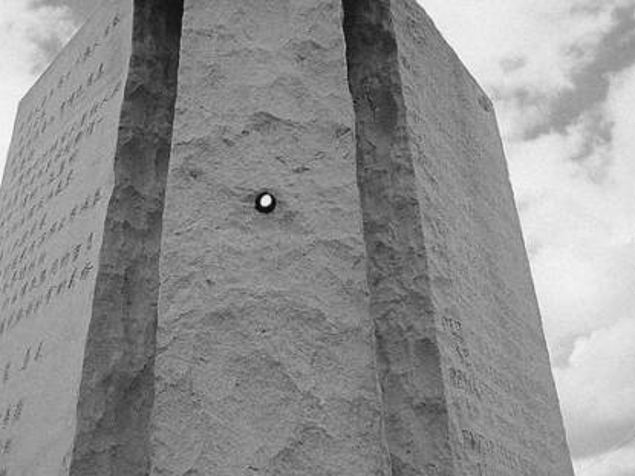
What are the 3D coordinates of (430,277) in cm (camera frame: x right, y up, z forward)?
(57, -20, 340)

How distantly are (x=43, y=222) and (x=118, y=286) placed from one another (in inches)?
48.7

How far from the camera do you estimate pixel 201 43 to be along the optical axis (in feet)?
8.79

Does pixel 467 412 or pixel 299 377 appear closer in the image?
pixel 299 377

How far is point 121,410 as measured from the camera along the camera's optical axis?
3.05 metres

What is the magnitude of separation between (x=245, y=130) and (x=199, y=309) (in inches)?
29.4

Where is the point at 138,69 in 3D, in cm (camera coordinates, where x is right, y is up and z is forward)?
(-111, 104, 385)

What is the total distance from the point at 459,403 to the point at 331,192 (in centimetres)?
144

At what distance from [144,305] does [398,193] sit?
4.92 ft

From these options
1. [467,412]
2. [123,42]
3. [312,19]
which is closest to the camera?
[312,19]

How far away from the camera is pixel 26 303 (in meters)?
3.92

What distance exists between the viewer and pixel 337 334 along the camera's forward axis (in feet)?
7.42

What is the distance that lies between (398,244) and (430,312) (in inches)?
16.7

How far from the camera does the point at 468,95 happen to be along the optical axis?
17.2 feet

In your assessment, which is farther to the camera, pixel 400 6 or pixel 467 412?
pixel 400 6

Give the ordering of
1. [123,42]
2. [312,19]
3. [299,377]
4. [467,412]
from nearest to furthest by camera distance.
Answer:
[299,377], [312,19], [467,412], [123,42]

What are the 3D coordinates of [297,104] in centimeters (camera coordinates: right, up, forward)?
(-9, 54, 260)

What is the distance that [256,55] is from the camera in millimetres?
2668

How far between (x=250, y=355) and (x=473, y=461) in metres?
1.61

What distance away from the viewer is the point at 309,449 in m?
2.09

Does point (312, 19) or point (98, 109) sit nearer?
point (312, 19)

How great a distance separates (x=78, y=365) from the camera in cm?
305

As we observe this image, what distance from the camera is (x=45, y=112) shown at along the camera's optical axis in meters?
4.84
